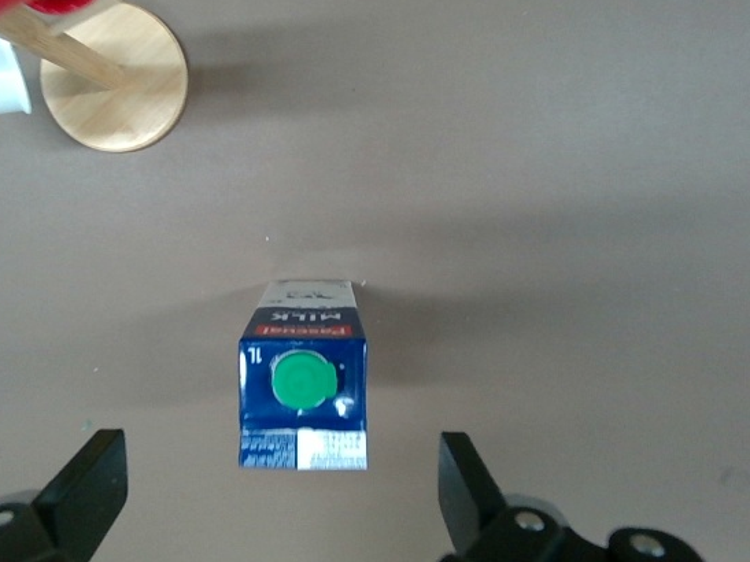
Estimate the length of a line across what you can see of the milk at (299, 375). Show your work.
Actual size ≈ 7.2 cm
Opposite edges: (239, 375), (366, 375)
Size in the image = 366 - 239 = 127 px
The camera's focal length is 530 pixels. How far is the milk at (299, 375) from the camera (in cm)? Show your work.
Depth = focal length * actual size / size in the image = 530 * 7.2 / 127 = 30.0 cm
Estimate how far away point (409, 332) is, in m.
0.498
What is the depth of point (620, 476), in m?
0.519
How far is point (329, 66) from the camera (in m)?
0.463
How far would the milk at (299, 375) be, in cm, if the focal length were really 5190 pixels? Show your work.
Depth = focal length * actual size / size in the image = 5190 * 7.2 / 127 = 294.2 cm
